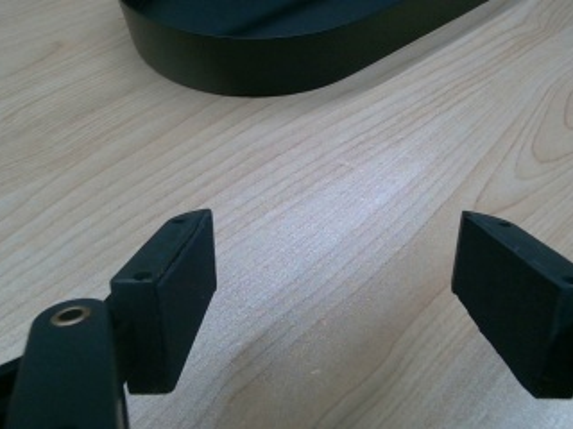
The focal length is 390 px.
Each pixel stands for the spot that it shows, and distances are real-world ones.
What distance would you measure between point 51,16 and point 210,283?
22.8cm

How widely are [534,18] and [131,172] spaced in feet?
0.80

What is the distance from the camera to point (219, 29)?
0.715ft

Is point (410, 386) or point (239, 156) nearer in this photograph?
point (410, 386)

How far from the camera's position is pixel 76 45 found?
0.22 m

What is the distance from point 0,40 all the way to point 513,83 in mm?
278

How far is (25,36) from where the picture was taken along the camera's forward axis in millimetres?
224

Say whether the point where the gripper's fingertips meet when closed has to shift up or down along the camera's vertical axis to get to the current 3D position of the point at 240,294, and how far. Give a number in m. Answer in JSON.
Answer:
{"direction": "down", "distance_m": 0.019}

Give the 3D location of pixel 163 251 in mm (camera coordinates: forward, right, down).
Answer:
(79, -25, 7)

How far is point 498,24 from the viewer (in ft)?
0.73

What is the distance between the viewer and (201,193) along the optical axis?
0.512 ft

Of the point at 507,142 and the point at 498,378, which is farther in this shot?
the point at 507,142

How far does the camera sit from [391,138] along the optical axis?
6.76 inches

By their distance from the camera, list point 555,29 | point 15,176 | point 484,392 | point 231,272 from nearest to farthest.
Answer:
point 484,392, point 231,272, point 15,176, point 555,29

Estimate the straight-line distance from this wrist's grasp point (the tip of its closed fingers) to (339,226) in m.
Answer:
0.03

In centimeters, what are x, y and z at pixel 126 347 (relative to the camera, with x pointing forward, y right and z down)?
(7.0, -2.8, 2.4)

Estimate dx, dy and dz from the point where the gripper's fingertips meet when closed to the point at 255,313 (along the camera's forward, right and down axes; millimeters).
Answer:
(14, -23, 25)

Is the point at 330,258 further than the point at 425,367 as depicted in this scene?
Yes

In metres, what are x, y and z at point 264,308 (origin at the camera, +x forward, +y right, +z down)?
(0.128, -0.007, 0.031)

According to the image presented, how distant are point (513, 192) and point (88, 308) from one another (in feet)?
0.50

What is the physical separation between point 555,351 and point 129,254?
0.419 ft

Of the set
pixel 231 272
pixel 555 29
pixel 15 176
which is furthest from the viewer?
pixel 555 29

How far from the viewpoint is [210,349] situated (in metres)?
0.12

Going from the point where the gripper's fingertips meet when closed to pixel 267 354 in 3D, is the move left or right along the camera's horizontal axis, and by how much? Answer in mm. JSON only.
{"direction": "left", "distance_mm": 19}

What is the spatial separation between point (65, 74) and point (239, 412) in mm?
188

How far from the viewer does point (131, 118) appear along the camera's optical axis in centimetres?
18.2

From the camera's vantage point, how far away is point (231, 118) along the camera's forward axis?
181 millimetres
